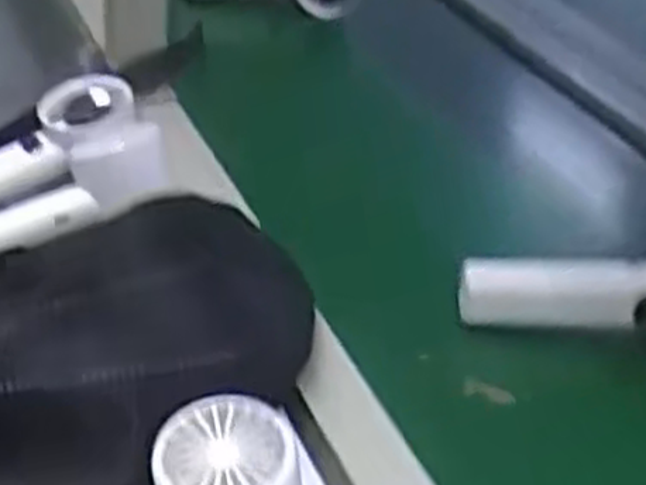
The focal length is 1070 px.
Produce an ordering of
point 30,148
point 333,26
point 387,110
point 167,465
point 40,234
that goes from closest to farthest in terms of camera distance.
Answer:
point 167,465, point 40,234, point 30,148, point 333,26, point 387,110

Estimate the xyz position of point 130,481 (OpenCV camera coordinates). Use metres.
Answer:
(-0.078, 0.098, 0.426)

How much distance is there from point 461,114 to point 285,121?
0.599 ft

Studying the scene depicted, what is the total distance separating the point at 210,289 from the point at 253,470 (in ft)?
0.414

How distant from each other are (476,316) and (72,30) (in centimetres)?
51.4

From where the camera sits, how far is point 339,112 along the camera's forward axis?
112.1cm

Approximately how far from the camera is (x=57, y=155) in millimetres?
627

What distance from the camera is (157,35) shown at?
2.680ft

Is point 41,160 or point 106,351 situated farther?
point 41,160

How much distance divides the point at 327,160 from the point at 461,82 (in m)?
0.171

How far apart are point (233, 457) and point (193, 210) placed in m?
0.182

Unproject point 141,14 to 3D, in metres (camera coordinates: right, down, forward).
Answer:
(-0.138, -0.174, 0.812)

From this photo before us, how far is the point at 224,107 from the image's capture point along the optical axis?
1.103 meters

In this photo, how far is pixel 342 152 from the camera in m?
1.175

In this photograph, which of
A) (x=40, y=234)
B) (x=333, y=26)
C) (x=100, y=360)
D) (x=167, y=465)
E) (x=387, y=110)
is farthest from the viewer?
(x=387, y=110)

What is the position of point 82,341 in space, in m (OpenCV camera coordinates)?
(-0.108, 0.045, 0.473)

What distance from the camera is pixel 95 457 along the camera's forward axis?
43.2 centimetres

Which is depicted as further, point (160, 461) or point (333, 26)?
point (333, 26)

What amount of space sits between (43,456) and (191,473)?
0.261 ft

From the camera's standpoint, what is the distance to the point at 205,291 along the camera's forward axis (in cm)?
49.6

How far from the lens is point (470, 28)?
3.410 ft

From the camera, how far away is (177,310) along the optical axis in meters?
0.485

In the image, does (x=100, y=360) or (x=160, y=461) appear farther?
(x=100, y=360)
